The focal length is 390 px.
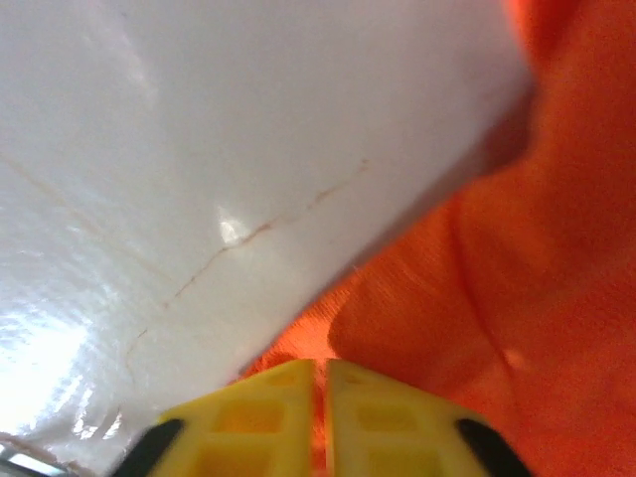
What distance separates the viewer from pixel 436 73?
0.06 meters

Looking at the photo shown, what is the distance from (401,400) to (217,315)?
0.167ft

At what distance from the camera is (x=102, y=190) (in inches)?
2.91

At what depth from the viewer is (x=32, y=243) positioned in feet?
0.27

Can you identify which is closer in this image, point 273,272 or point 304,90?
point 304,90

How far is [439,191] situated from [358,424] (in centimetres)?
4.7

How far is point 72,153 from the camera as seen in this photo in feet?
0.23

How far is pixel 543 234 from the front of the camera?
7.7 centimetres

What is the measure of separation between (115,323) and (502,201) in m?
0.10

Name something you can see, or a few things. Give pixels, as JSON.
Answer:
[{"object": "orange t-shirt", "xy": [517, 298]}]

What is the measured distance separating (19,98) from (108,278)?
0.04 meters

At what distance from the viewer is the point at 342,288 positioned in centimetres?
9.2

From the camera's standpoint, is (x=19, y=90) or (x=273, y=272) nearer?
(x=19, y=90)

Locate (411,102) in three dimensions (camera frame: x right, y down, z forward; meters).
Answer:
(0.017, -0.023, 0.067)

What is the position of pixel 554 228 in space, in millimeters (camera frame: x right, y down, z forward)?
(47, -2, 76)

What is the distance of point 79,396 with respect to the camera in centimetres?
12.0

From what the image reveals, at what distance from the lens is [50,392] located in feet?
0.39

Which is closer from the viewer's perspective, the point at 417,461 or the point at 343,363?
the point at 417,461
